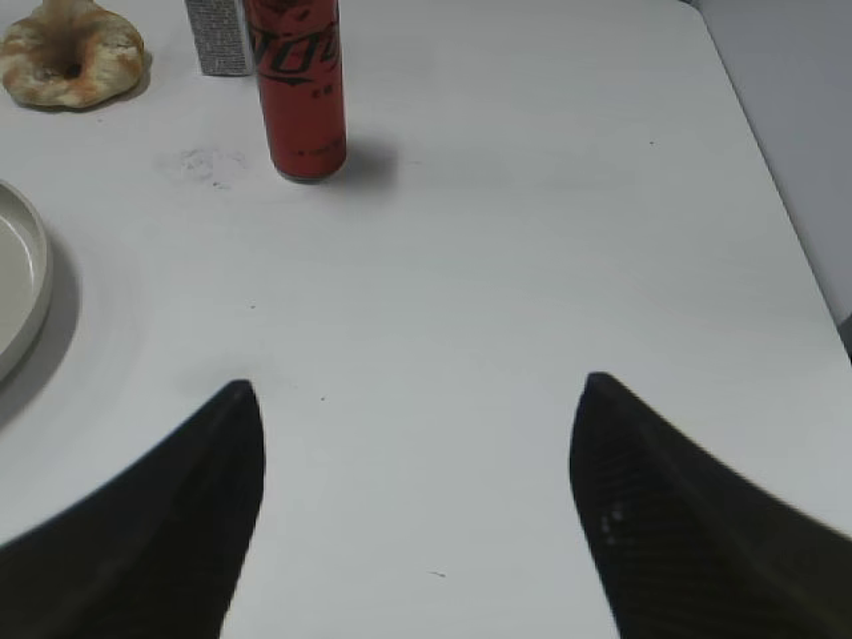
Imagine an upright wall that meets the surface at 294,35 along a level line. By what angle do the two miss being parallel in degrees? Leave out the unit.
0
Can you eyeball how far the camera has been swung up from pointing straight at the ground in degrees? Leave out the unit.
35
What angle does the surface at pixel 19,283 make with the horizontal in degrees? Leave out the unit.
3
